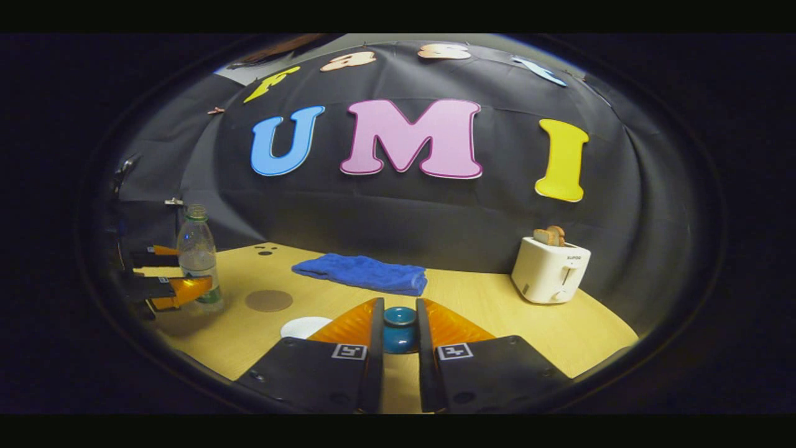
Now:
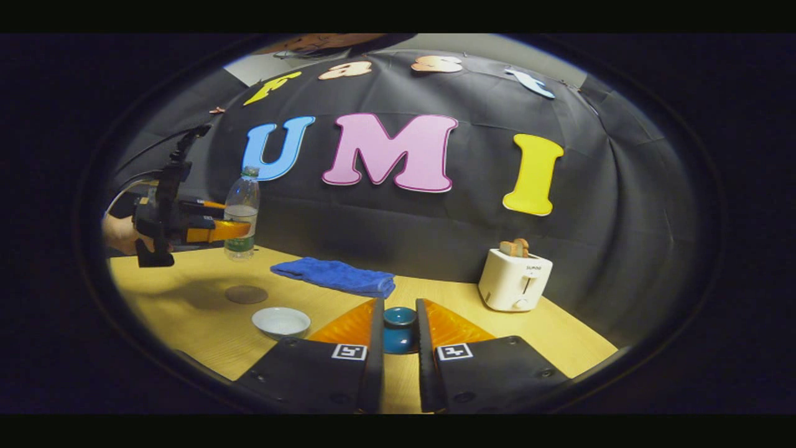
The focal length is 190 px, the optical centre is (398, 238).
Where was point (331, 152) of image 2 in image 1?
[347, 140]
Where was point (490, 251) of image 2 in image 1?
[524, 240]
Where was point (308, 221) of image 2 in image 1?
[329, 216]
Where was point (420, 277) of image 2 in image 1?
[453, 270]
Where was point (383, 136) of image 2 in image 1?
[402, 122]
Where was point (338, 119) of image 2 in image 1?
[351, 107]
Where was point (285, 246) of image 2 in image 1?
[306, 243]
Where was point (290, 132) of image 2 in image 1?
[299, 123]
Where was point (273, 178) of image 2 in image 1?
[286, 172]
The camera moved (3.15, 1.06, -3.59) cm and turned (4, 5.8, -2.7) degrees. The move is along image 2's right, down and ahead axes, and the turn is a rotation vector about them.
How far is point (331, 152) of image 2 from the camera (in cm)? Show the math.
In image 1: (347, 140)
Lens distortion: too large to triangulate
Estimated depth ~ 48.6 cm
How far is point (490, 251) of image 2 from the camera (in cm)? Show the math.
In image 1: (524, 240)
Lens distortion: too large to triangulate
Estimated depth ~ 50.2 cm
